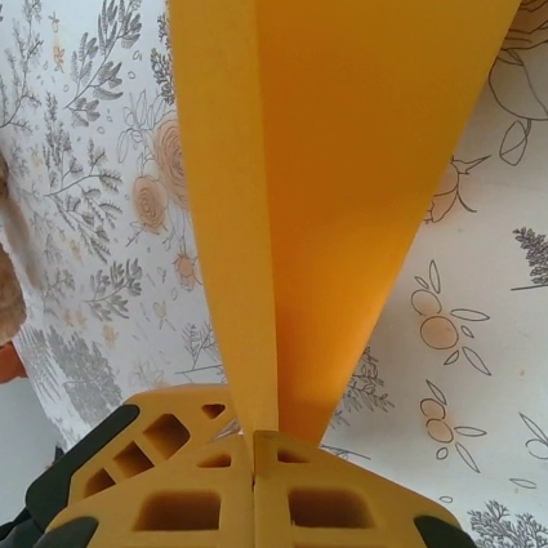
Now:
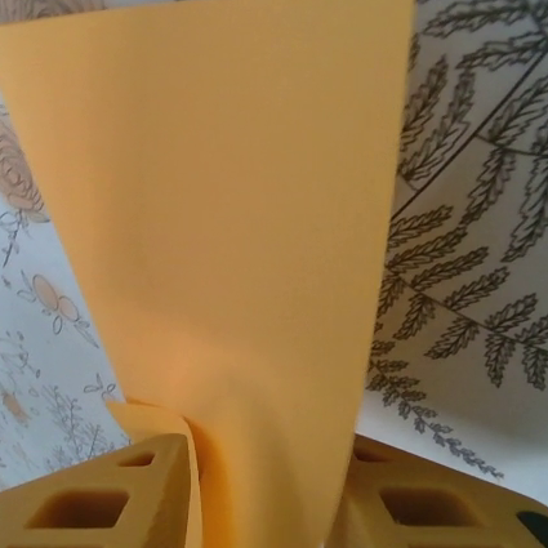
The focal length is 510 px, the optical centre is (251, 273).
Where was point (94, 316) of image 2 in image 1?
hidden
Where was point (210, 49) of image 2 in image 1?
out of view
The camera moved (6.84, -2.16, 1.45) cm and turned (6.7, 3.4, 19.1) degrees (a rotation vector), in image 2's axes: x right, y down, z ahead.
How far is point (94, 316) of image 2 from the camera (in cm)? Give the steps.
Match in image 1: hidden, so can't triangulate
Depth ≈ 13.4 cm
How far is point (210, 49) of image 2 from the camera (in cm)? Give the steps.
Match in image 1: out of view, so can't triangulate
Depth ≈ 7.2 cm
